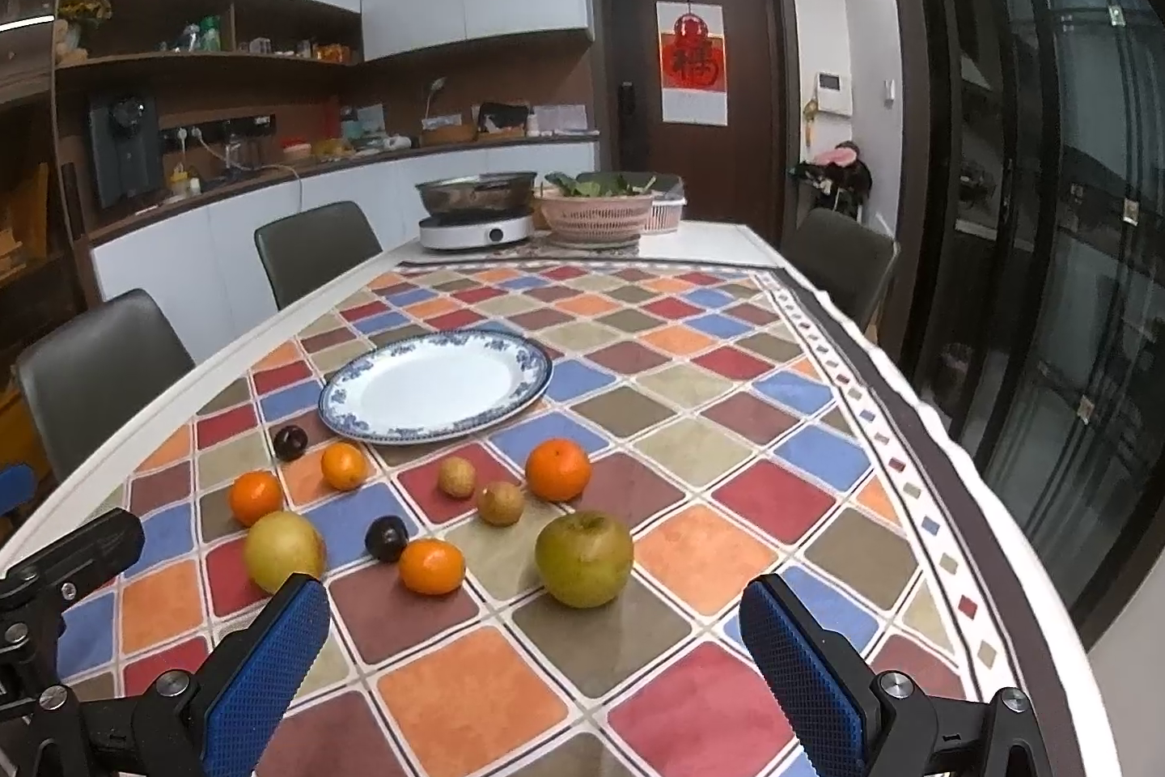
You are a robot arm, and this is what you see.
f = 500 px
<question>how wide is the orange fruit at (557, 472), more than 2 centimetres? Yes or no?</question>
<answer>Yes.</answer>
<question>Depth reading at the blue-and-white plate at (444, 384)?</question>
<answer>46 centimetres.</answer>
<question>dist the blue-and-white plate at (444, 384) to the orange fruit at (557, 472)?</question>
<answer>20 centimetres.</answer>
